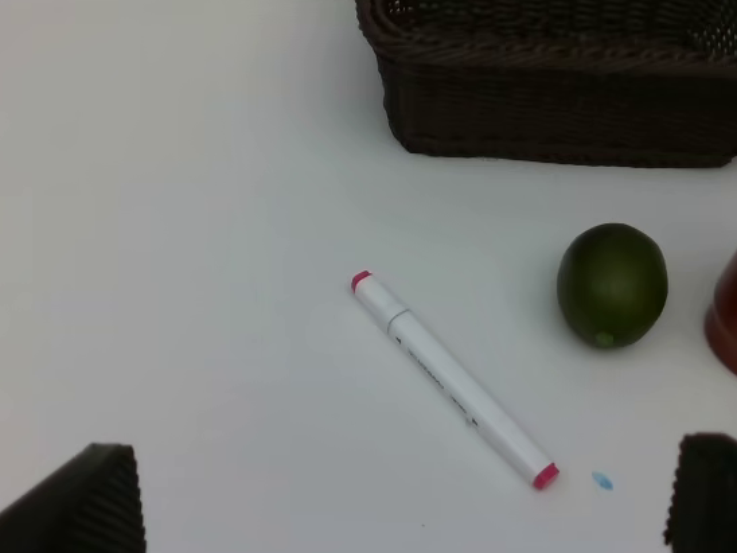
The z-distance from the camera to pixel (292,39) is 24.8 inches.
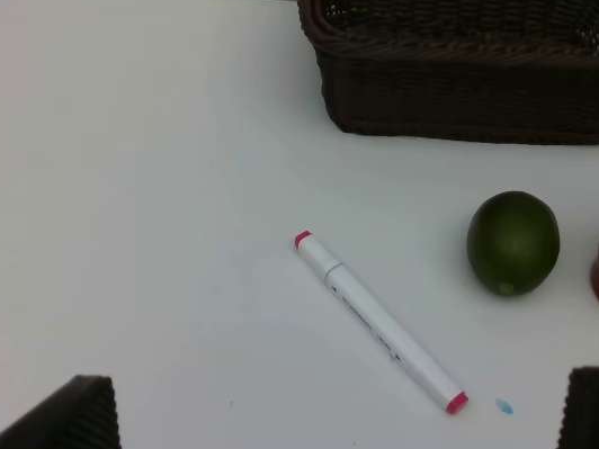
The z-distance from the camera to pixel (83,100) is 22.0 inches.
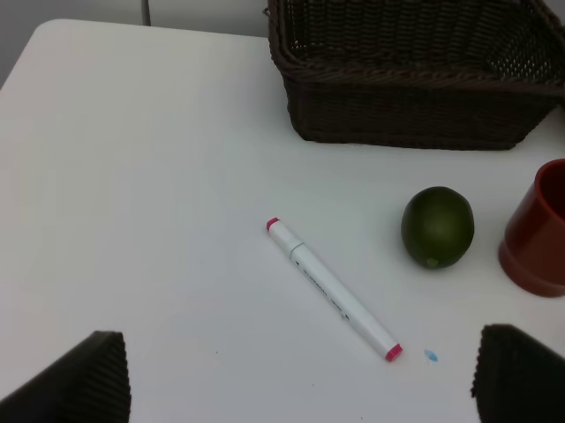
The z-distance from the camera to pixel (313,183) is 20.9 inches.
